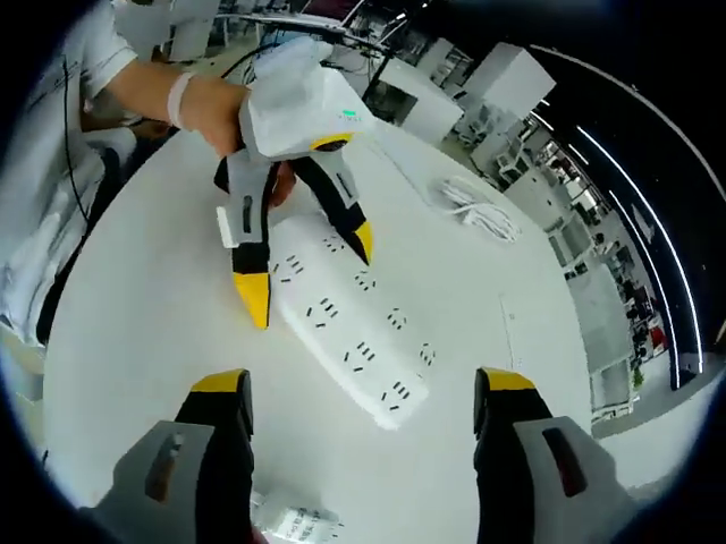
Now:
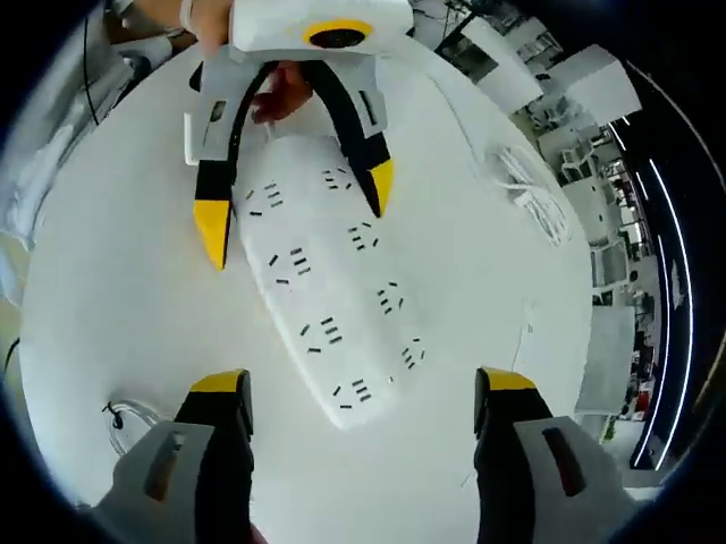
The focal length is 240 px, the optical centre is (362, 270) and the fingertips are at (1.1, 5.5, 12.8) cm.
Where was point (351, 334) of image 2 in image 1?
[379, 351]
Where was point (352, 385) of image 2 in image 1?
[393, 389]
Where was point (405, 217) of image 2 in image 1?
[386, 260]
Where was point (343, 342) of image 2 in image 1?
[376, 358]
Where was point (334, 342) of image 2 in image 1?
[370, 359]
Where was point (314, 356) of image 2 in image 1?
[359, 373]
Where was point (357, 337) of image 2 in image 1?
[385, 352]
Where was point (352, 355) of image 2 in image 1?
[385, 365]
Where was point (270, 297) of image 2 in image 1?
[313, 339]
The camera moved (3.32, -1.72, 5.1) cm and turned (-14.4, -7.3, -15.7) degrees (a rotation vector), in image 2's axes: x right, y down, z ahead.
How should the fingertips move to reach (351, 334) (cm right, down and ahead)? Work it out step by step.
Match in image 1: (379, 351)
Lens distortion: small
With the camera's turn undone = (379, 351) rotated by (14.4, 7.3, 15.7) degrees = (394, 295)
Parallax in x = 394 - 351 = 43 px
Pixels from centre = 394 - 362 = 32 px
Depth = (focal length * move right - pixels from centre * move ahead) / parallax = (240 * 3.32 - 32 * 5.1) / 43 = (796.8 - 163.2) / 43 = 633.6 / 43 = 14.7 cm
Right of the camera ≈ -0.7 cm
Down from the camera ≈ 4.1 cm
Offset = (right, down, depth) - fingertips = (-0.7, 4.1, 14.7) - (1.1, 5.5, 12.8) = (-1.8, -1.4, 1.9) cm
Between the fingers? no
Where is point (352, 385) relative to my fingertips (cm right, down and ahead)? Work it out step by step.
Match in image 1: (393, 389)
Lens distortion: small
With the camera's turn undone = (393, 389) rotated by (14.4, 7.3, 15.7) degrees = (397, 330)
Parallax in y = 330 - 385 = -55 px
Pixels from centre = 330 - 270 = 60 px
Depth = (focal length * move down - pixels from centre * move ahead) / parallax = (240 * (-1.72) - 60 * 5.1) / (-55) = (-412.8 - 306) / (-55) = -718.8 / (-55) = 13.1 cm
Right of the camera ≈ -0.6 cm
Down from the camera ≈ 6.9 cm
Offset = (right, down, depth) - fingertips = (-0.6, 6.9, 13.1) - (1.1, 5.5, 12.8) = (-1.7, 1.4, 0.3) cm
Between the fingers? maybe
